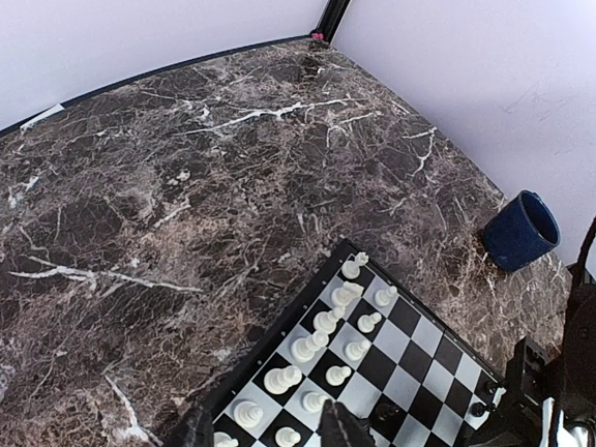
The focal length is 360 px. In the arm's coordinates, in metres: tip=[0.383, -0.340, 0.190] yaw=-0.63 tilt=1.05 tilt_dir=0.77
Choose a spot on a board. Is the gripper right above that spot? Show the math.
Board: pixel (418, 367)
Going straight down, the gripper lands at: (200, 437)
Error right in the image ≈ 0.192 m
Error up in the image ≈ 0.053 m
Image right, in the arm's axes = (cos(yaw), sin(yaw)) = (cos(-0.63), sin(-0.63)) = (0.808, -0.589)
Image up, in the arm's axes = (-sin(yaw), cos(yaw)) = (0.589, 0.808)
Move = error right · image right + error up · image up = 0.192 · (0.808, -0.589) + 0.053 · (0.589, 0.808) = (0.186, -0.070) m
Goal = tip + move = (0.383, -0.340) + (0.186, -0.070) = (0.569, -0.410) m
Length of the move = √(0.186² + (-0.070)²) = 0.199 m
Lined up (within 0.02 m)? 0.199 ≥ 0.02, so no
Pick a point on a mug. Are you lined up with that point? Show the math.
Mug: pixel (524, 231)
Going straight down, the gripper lands at: (200, 437)
Error right in the image ≈ 0.372 m
Error up in the image ≈ 0.197 m
Image right, in the arm's axes = (cos(yaw), sin(yaw)) = (cos(-0.63), sin(-0.63)) = (0.808, -0.589)
Image up, in the arm's axes = (-sin(yaw), cos(yaw)) = (0.589, 0.808)
Move = error right · image right + error up · image up = 0.372 · (0.808, -0.589) + 0.197 · (0.589, 0.808) = (0.417, -0.060) m
Goal = tip + move = (0.383, -0.340) + (0.417, -0.060) = (0.800, -0.400) m
Length of the move = √(0.417² + (-0.060)²) = 0.421 m
Lined up (within 0.02 m)? 0.421 ≥ 0.02, so no
